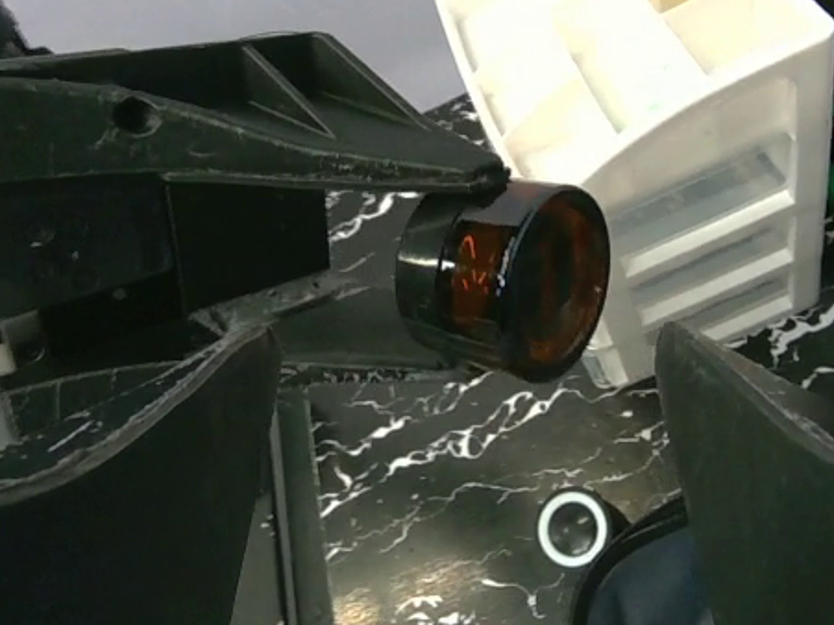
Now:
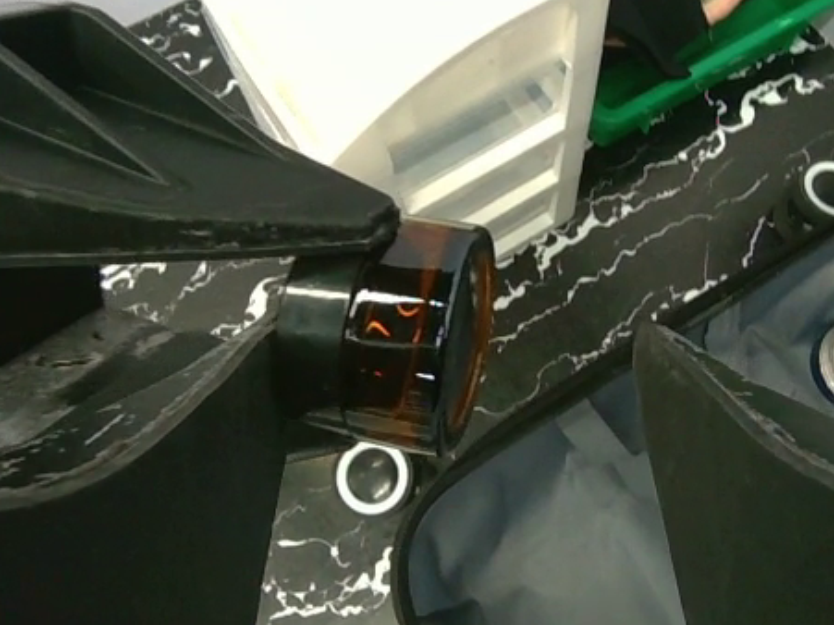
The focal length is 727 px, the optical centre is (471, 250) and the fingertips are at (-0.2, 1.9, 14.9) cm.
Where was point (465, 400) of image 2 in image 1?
[564, 349]
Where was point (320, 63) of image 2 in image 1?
[551, 132]
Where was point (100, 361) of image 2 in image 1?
[311, 299]
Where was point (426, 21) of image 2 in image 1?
[646, 94]
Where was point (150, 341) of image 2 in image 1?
[349, 291]
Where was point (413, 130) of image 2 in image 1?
[631, 193]
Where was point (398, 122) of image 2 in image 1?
[614, 184]
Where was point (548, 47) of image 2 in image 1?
[769, 119]
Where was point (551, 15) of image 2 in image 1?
[769, 87]
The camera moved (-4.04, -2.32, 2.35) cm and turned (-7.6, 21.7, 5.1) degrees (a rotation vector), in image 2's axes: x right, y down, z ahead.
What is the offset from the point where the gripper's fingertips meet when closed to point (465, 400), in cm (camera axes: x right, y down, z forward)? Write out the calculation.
In image 1: (564, 349)
Lens distortion: small
With the camera's turn undone = (564, 349) rotated by (7.6, -21.7, -5.1) degrees = (289, 256)
Parallax in x = 289 - 465 = -176 px
Pixels from centre = 289 - 471 = -182 px
Depth = (focal length × move right - pixels from centre × move ahead) / parallax = (727 × (-4.04) - (-182) × 2.35) / (-176) = (-2937.08 - (-427.7)) / (-176) = -2509.38 / (-176) = 14.3 cm
Right of the camera = (x - centre x) × depth / focal length = (465 - 471) × 14.3 / 727 = -0.1 cm
Down from the camera = (y - centre y) × depth / focal length = (400 - 250) × 14.3 / 727 = 3.0 cm
From the fingertips = (right, down, depth) - fingertips = (-0.1, 3.0, 14.3) - (-0.2, 1.9, 14.9) = (0.1, 1.1, -0.6) cm
Would the fingertips close on that exact spot? yes
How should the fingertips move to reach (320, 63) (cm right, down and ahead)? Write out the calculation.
In image 1: (551, 132)
Lens distortion: small
With the camera's turn undone = (551, 132) rotated by (7.6, -21.7, -5.1) degrees = (252, 29)
Parallax in x = 252 - 320 = -68 px
Pixels from centre = 252 - 471 = -219 px
Depth = (focal length × move right - pixels from centre × move ahead) / parallax = (727 × (-4.04) - (-219) × 2.35) / (-68) = (-2937.08 - (-514.65)) / (-68) = -2422.43 / (-68) = 35.6 cm
Right of the camera = (x - centre x) × depth / focal length = (320 - 471) × 35.6 / 727 = -7.4 cm
Down from the camera = (y - centre y) × depth / focal length = (63 - 250) × 35.6 / 727 = -9.2 cm
From the fingertips = (right, down, depth) - fingertips = (-7.4, -9.2, 35.6) - (-0.2, 1.9, 14.9) = (-7.2, -11.1, 20.7) cm
Would the fingertips close on that exact spot? no
